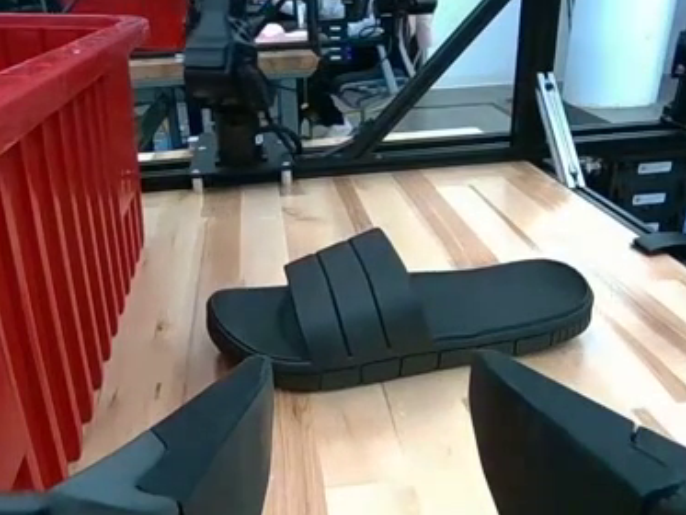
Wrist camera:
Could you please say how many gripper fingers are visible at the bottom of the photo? Two
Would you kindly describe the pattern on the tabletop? Wood grain in light and darker strips
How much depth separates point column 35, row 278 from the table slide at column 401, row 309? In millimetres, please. 126 mm.
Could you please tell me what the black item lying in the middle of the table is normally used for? Wearing on a foot
